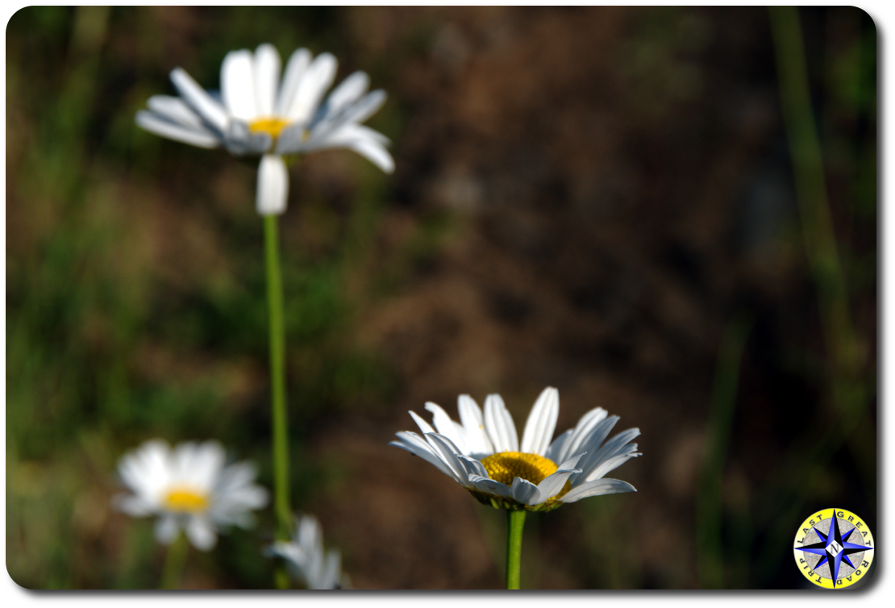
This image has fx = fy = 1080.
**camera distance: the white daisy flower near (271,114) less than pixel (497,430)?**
no

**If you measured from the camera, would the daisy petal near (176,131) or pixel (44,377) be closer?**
the daisy petal near (176,131)

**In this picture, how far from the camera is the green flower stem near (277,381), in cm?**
around 20.3 cm

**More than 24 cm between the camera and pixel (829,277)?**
yes

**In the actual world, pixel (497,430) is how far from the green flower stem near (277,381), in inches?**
around 1.8 in

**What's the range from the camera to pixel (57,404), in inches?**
around 13.5 in

